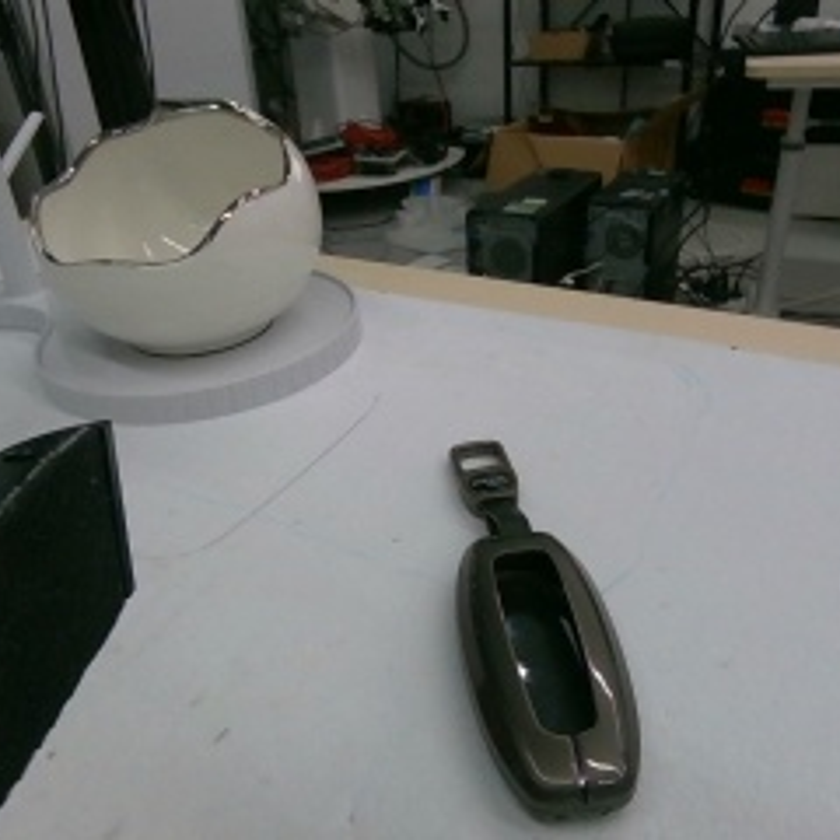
Hooking the dark key fob and towing it rightward across the picture would take it which way, away from the centre or toward the centre?
Answer:
Away from the centre.
If every pixel's x were replaced by width minus x, which side would the dark key fob land on, left or right?
Answer:
Left.
